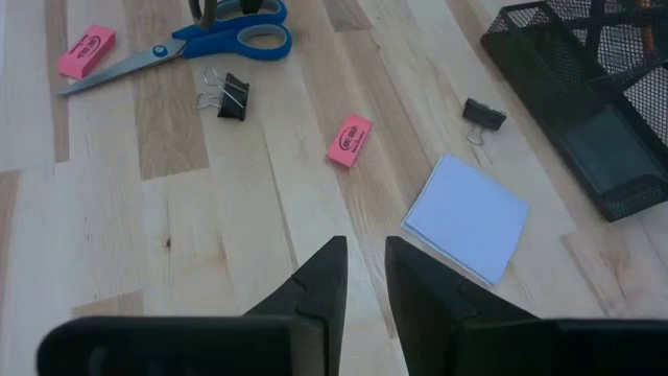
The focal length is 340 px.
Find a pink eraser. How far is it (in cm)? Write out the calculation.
Location: (77, 62)
Endpoints: (65, 74), (110, 29)
Size in the image = √((110 − 65)² + (74 − 29)²) = 64 px
Physical size ≈ 5.0 cm
Distance from the camera = focal length × physical size / size in the image = 340 × 5.0 / 64 = 26.6 cm
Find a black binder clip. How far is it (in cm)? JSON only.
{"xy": [231, 102], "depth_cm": 25.4}
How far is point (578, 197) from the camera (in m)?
0.277
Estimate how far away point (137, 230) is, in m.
0.219
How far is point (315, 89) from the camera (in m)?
0.286
